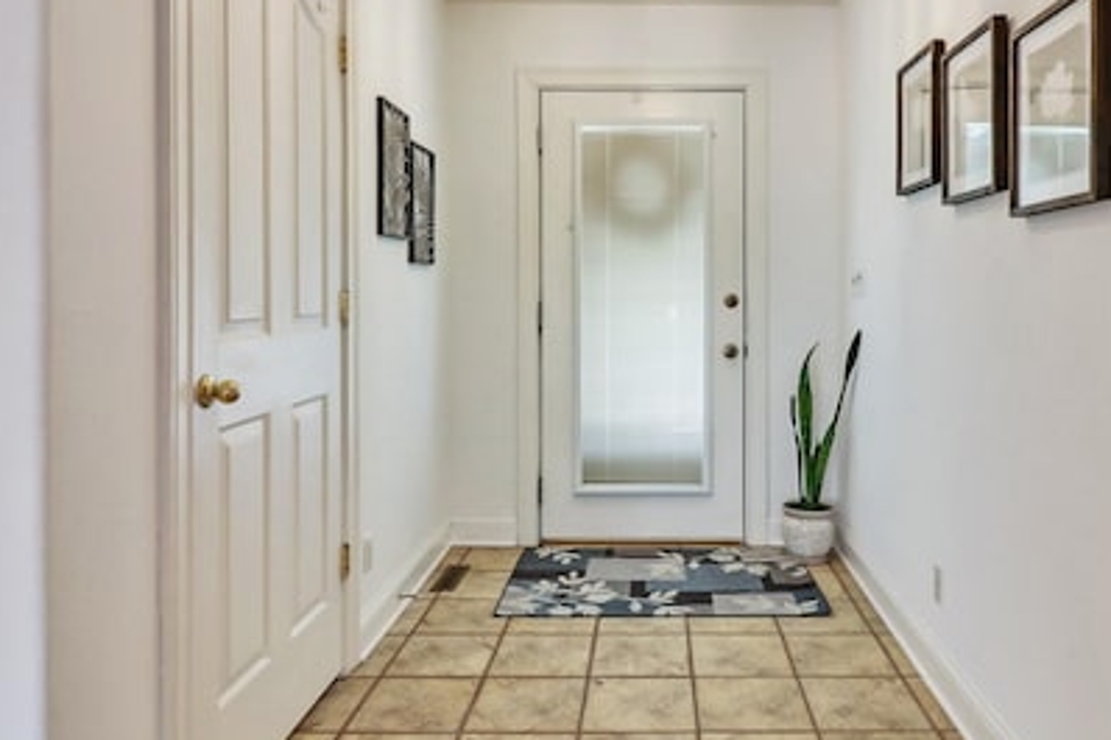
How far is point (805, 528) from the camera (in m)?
3.70
